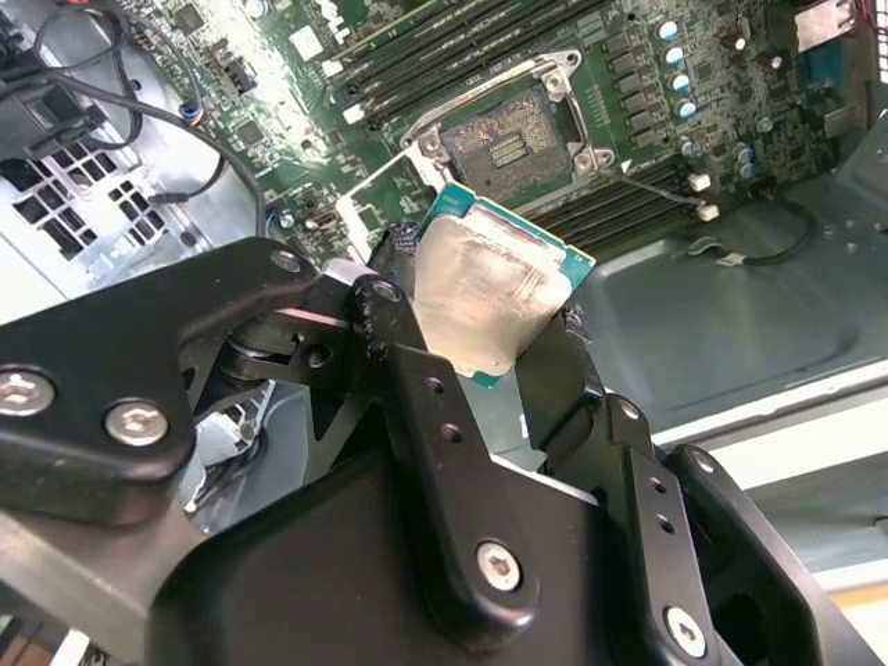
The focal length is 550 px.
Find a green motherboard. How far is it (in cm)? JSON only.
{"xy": [358, 104], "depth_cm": 27.6}
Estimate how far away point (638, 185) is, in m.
0.310
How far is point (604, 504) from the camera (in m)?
0.092
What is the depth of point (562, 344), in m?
0.142
